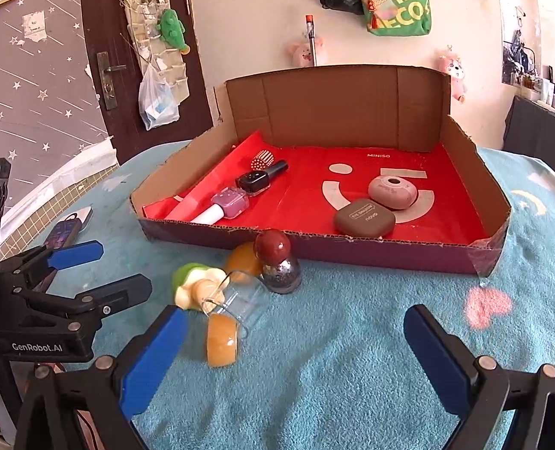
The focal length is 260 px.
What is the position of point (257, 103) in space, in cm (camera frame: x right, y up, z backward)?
(-3.6, 20.4, -40.8)

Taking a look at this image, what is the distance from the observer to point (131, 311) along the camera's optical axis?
0.677 feet

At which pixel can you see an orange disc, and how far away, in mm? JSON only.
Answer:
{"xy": [222, 340], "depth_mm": 146}

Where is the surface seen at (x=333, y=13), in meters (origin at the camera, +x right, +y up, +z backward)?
(0.261, 1.072, -0.986)

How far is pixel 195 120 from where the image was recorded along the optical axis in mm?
1392

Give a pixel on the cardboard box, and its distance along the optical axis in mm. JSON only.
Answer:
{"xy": [457, 260], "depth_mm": 164}

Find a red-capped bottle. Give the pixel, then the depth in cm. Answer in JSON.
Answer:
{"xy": [279, 264], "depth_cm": 18.6}

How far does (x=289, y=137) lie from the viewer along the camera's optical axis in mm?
427

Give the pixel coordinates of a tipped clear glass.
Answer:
(236, 299)

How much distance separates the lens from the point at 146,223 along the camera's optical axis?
0.858 ft

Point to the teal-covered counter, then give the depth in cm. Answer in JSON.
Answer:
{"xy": [337, 406], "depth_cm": 12.4}

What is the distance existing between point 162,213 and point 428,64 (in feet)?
4.592

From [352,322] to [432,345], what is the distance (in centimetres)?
9.7

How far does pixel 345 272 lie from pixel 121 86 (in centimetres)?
116.1

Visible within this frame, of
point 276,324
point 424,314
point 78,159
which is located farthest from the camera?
point 78,159

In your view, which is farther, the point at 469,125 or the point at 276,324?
the point at 469,125

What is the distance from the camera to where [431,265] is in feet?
0.590

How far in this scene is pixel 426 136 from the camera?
0.340m

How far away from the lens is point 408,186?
0.249 metres

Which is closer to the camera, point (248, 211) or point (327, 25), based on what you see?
point (248, 211)

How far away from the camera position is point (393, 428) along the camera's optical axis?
0.339 feet

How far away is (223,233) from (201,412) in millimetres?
145
